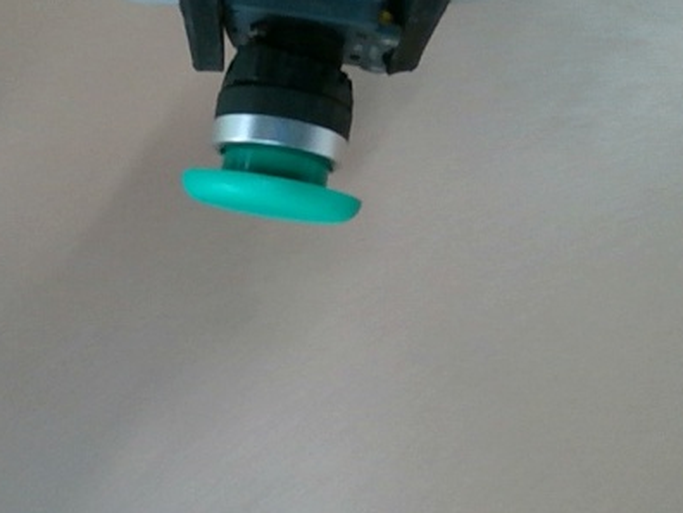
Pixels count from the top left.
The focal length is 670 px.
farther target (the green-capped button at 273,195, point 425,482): point 425,482
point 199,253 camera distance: 9 in
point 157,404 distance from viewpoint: 9 in
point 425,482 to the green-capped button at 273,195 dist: 5 in
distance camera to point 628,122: 9 in
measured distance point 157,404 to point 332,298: 3 in
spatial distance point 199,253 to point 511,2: 5 in
